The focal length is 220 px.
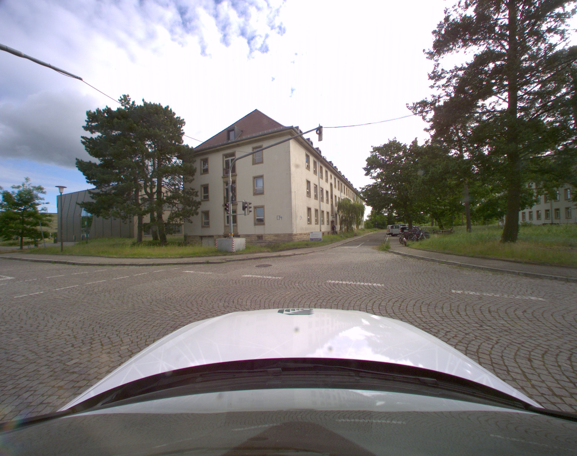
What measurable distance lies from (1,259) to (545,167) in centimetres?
3823

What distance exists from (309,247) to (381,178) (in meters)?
14.1

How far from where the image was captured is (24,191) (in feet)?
76.3

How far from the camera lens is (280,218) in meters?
23.7

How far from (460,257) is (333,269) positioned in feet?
20.7

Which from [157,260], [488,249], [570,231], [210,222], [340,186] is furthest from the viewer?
[340,186]

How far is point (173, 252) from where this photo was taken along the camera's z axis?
1435 centimetres

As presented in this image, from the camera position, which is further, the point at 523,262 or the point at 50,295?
the point at 523,262

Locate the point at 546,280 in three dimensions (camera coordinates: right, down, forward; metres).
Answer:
(7.14, 1.49, 6.06)

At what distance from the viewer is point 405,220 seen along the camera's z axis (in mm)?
27925

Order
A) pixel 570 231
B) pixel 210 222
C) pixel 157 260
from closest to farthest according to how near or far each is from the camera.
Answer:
pixel 157 260
pixel 570 231
pixel 210 222

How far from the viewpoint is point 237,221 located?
86.0 feet

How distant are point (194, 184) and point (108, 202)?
1029 cm

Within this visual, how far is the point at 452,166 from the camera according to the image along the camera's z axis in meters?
11.3

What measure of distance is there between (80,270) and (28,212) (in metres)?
23.1

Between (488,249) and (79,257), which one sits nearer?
(488,249)

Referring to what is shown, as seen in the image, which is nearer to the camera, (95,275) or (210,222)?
(95,275)

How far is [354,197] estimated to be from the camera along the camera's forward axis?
63.3m

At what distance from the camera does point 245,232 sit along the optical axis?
25.7 metres

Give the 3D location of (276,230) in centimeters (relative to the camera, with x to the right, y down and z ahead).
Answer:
(-183, 36, 2402)

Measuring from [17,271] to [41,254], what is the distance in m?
11.9

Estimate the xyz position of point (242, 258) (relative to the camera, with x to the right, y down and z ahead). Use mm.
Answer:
(-2912, 1843, 12549)

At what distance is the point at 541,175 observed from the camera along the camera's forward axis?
39.0 feet
